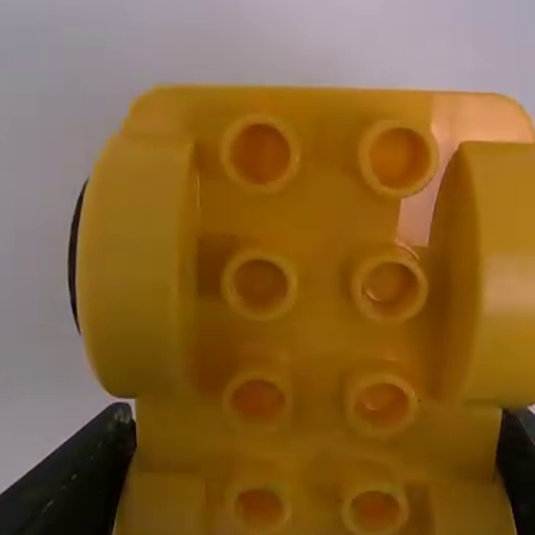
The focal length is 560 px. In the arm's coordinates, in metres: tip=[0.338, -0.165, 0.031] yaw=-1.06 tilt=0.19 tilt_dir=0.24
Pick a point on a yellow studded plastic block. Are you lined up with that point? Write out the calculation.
Yellow studded plastic block: pixel (322, 348)
Going straight down, the gripper lands at: (304, 438)
Offset right in the image: about 0.001 m
Offset up in the image: about 0.025 m
Image right, in the arm's axes = (cos(yaw), sin(yaw)) = (cos(-1.06), sin(-1.06)) = (0.489, -0.872)
Image up, in the arm's axes = (-sin(yaw), cos(yaw)) = (0.872, 0.489)
Move = offset right * image right + offset up * image up = 0.001 * (0.489, -0.872) + 0.025 * (0.872, 0.489) = (0.022, 0.011) m
Goal = tip + move = (0.338, -0.165) + (0.022, 0.011) = (0.360, -0.154) m
Length of the move = sqrt(0.022^2 + 0.011^2) = 0.025 m
Lined up (within 0.02 m)? 0.025 >= 0.02, so no
